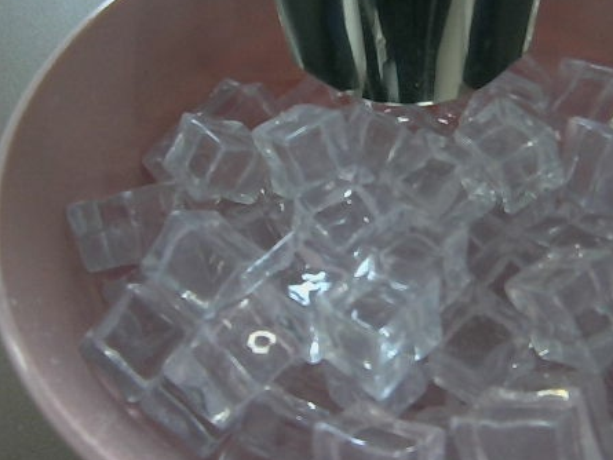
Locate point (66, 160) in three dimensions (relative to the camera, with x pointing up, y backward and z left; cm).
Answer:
(2.1, -19.8, 7.2)

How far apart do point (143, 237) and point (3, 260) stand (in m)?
0.046

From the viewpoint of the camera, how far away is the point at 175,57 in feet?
0.734

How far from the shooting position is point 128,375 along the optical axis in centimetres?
17.4

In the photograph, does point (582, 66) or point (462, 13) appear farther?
point (582, 66)

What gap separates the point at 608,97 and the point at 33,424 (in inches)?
8.88

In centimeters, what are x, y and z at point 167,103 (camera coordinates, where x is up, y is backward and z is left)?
(4.4, -22.7, 4.9)

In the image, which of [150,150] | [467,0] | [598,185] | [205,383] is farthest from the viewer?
[150,150]

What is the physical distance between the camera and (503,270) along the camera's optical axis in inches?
7.41

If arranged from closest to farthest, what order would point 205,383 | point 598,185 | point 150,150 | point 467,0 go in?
point 467,0 → point 205,383 → point 598,185 → point 150,150

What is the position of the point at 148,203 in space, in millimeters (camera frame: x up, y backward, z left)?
(8, -200, 48)

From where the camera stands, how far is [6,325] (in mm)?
144

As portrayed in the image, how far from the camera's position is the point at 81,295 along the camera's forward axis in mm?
188

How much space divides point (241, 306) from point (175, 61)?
0.095 metres

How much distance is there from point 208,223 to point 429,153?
7.3 cm

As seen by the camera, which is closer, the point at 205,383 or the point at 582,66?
the point at 205,383

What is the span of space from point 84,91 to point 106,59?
0.014 m

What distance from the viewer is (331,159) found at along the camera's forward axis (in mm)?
208

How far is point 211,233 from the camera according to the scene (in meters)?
0.190

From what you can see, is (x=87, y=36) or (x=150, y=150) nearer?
(x=87, y=36)

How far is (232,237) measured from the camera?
0.193 m

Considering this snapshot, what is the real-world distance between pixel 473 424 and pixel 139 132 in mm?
143

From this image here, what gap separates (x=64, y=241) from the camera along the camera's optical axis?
0.191m
